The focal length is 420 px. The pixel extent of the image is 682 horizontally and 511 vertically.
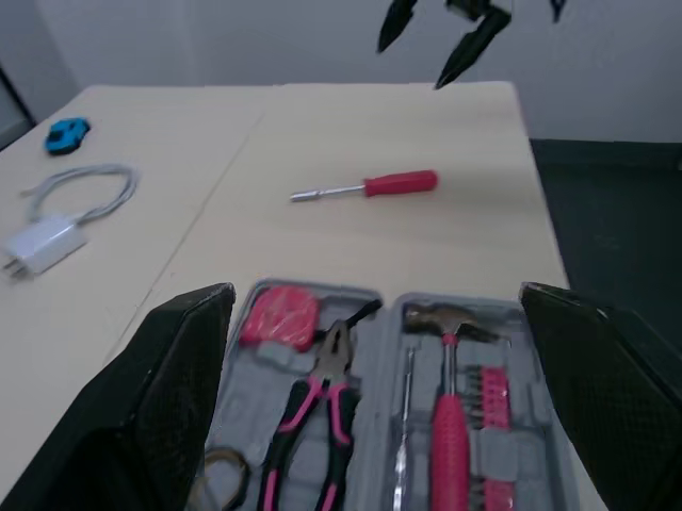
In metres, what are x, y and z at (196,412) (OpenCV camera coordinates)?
(-0.026, 0.027, 0.074)

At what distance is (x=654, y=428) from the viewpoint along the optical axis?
0.195 ft

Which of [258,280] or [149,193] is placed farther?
[149,193]

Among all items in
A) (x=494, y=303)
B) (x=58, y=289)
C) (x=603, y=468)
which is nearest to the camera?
(x=603, y=468)

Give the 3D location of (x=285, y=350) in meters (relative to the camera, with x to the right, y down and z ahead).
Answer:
(-0.044, 0.071, 0.326)

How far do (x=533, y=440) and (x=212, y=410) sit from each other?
0.835 feet

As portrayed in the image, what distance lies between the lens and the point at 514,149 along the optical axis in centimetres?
51.7

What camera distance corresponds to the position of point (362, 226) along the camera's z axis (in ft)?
1.444

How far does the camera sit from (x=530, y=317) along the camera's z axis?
97 mm

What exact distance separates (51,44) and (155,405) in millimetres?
1137

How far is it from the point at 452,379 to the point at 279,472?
131 mm

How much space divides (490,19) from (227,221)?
0.321m

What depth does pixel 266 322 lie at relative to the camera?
0.341 m

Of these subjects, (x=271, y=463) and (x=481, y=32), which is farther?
(x=481, y=32)

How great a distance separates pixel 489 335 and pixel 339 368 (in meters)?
0.118

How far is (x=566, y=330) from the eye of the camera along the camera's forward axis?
81 millimetres

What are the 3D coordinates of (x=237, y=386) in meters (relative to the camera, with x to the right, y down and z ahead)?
(-0.079, 0.095, 0.313)

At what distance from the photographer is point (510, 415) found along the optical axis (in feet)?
0.915

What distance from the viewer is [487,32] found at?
1.132 feet

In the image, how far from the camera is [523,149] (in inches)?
20.27

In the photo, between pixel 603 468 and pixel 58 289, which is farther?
pixel 58 289

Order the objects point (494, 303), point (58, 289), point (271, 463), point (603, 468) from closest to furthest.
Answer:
point (603, 468), point (271, 463), point (494, 303), point (58, 289)

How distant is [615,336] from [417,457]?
229mm
